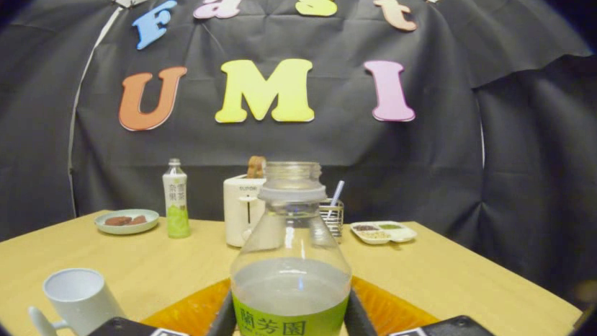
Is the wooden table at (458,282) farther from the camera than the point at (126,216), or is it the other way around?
The point at (126,216)

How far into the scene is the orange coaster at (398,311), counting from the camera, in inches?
About 3.4in

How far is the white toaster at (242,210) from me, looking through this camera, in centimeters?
About 45.2cm

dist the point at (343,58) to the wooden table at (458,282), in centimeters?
About 89.2cm

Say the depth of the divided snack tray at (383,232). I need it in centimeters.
About 52.8cm

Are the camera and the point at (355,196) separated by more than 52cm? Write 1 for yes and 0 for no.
1

